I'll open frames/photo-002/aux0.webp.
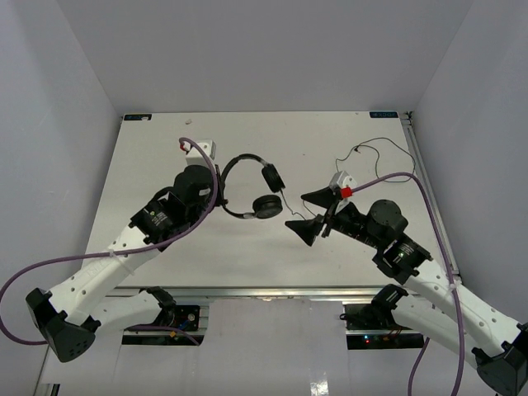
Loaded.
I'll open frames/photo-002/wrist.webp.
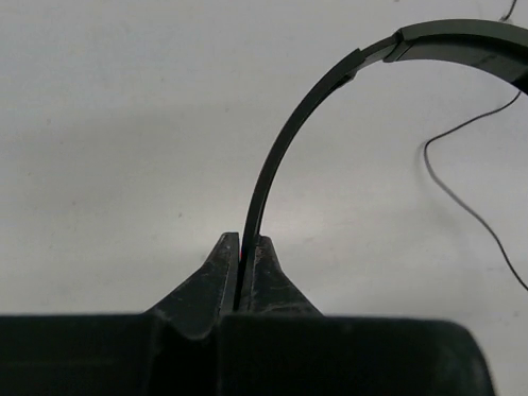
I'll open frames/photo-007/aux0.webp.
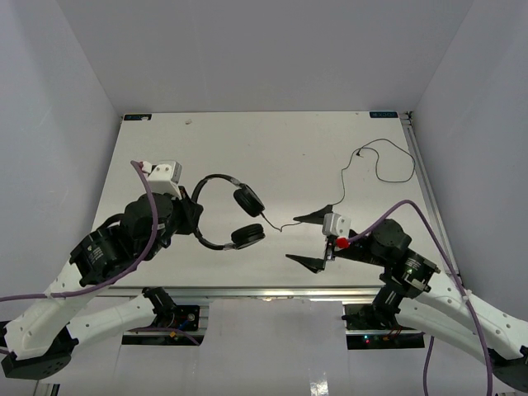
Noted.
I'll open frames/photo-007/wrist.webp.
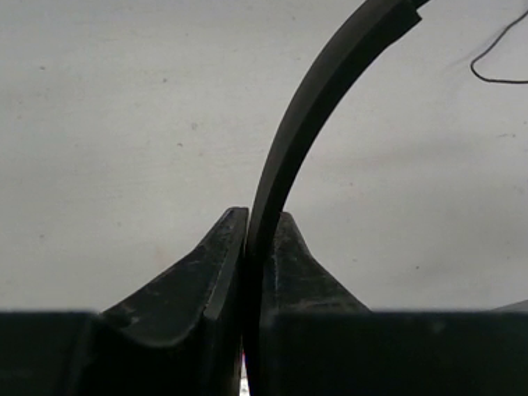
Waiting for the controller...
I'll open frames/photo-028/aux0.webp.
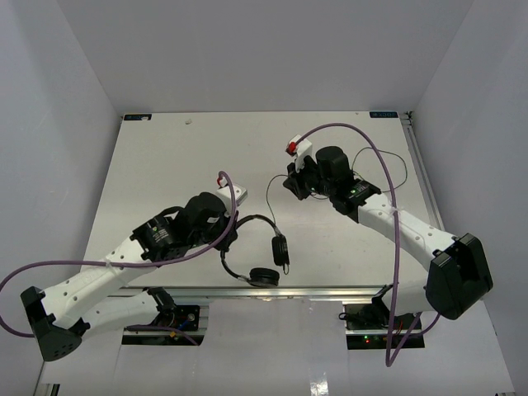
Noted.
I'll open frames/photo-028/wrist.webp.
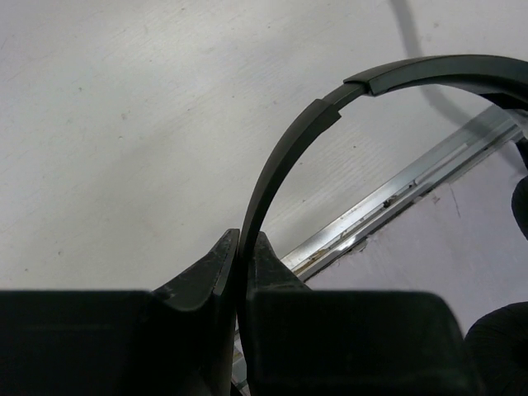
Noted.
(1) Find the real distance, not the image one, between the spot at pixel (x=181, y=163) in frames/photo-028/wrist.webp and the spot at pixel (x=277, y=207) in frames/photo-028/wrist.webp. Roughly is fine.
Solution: 4 inches
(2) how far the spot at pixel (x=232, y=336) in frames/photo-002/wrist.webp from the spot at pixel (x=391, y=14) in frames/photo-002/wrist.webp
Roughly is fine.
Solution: 20 inches
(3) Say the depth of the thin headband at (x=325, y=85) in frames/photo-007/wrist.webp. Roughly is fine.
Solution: 4 inches
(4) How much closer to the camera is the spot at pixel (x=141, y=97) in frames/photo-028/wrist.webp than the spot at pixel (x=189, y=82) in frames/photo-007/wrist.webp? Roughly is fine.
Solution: 6 inches
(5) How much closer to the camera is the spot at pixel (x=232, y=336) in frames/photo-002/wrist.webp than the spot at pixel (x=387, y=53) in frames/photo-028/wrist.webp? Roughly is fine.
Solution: 12 inches
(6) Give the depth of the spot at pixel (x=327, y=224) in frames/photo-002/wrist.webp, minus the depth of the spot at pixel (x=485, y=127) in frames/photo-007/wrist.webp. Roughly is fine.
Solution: -4 inches
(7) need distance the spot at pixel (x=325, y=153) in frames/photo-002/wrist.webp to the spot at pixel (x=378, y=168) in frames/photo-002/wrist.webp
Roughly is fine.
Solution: 2 inches
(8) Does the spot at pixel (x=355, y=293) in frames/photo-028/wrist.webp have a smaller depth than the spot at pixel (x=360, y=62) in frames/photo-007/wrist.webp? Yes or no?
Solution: yes
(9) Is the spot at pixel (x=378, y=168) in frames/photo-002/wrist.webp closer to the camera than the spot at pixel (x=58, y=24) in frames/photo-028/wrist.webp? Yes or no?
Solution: no
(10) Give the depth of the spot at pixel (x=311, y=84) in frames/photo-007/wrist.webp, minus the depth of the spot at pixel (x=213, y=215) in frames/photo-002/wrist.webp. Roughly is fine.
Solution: -11 inches
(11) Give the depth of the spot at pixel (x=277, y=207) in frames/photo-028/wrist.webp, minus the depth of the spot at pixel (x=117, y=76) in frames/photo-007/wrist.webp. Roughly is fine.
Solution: -4 inches
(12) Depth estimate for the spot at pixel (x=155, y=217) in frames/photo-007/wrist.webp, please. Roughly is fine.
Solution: 17 inches
